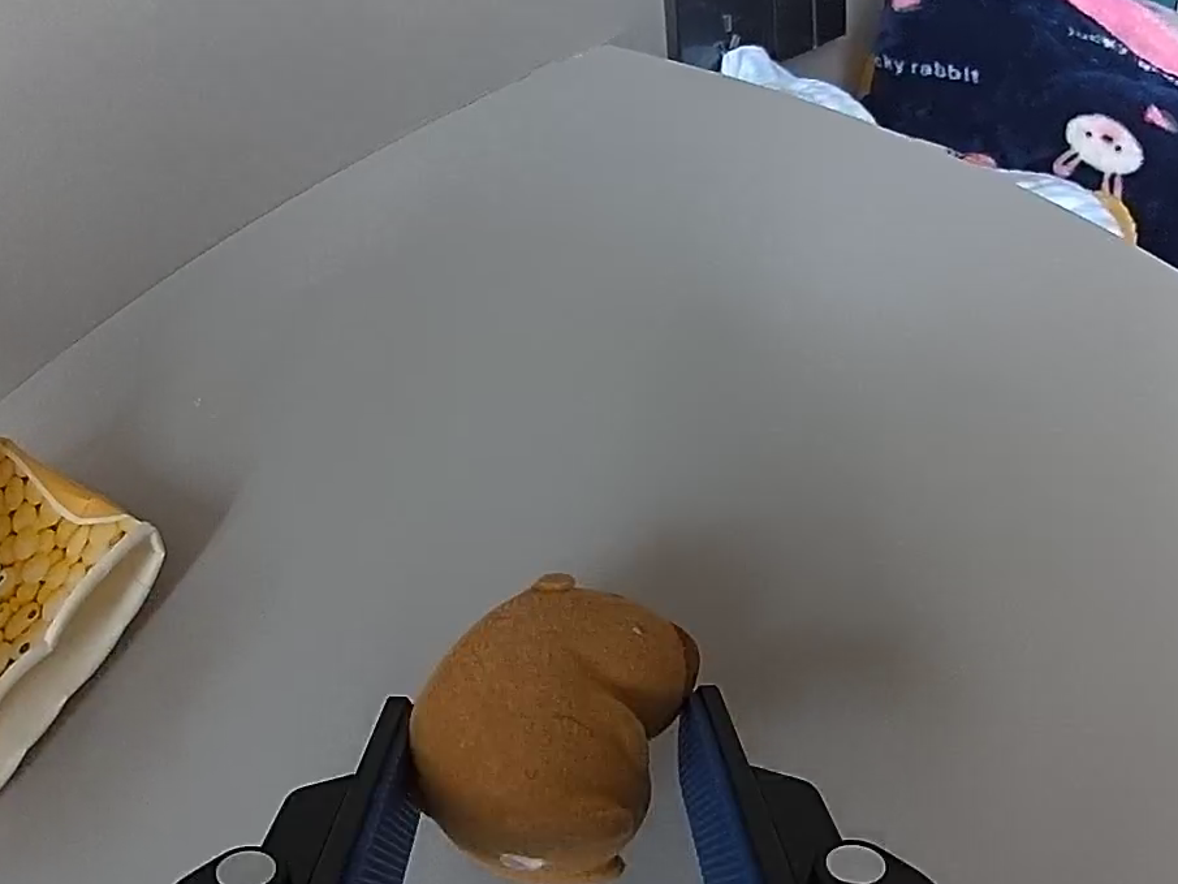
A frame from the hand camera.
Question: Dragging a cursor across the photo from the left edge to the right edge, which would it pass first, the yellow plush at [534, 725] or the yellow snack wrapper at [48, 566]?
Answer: the yellow snack wrapper

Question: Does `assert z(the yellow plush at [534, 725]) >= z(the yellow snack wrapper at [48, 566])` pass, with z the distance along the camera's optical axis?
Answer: no

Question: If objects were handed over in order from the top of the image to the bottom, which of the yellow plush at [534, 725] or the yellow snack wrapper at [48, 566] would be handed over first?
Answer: the yellow snack wrapper

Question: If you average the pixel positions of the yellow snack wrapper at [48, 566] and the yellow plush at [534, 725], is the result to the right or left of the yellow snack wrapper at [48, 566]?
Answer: right

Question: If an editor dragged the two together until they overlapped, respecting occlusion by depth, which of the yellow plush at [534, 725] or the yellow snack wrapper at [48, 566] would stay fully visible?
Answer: the yellow plush

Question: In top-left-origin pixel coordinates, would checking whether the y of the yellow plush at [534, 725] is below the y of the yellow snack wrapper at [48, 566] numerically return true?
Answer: no

